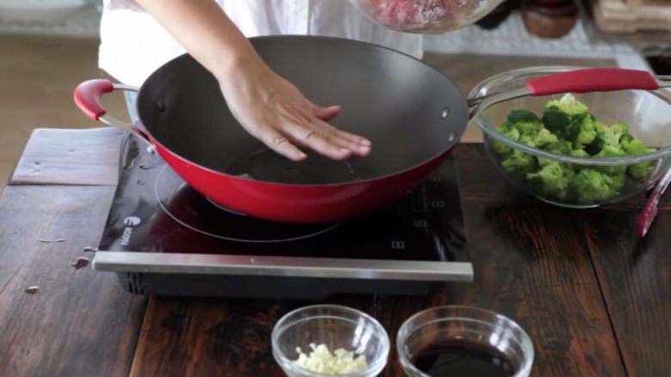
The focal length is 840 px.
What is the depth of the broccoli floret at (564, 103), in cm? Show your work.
Endpoints: (549, 101), (587, 111)
Actual size ≈ 5.4 cm
Size in the image = √((587 - 549)² + (111 - 101)²) = 39 px
Depth = focal length · actual size / size in the image = 840 · 5.4 / 39 = 116.3 cm
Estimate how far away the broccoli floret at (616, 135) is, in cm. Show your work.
Endpoints: (603, 134), (630, 134)
Actual size ≈ 3.6 cm
Size in the image = 630 - 603 = 27 px
Depth = focal length · actual size / size in the image = 840 · 3.6 / 27 = 112.0 cm
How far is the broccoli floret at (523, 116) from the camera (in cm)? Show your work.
Endpoints: (506, 118), (539, 118)
Actual size ≈ 4.4 cm
Size in the image = 539 - 506 = 33 px
Depth = focal length · actual size / size in the image = 840 · 4.4 / 33 = 112.0 cm
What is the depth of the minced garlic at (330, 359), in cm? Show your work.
Endpoints: (297, 354), (367, 365)
Actual size ≈ 6.7 cm
Size in the image = √((367 - 297)² + (365 - 354)²) = 71 px
Depth = focal length · actual size / size in the image = 840 · 6.7 / 71 = 79.3 cm
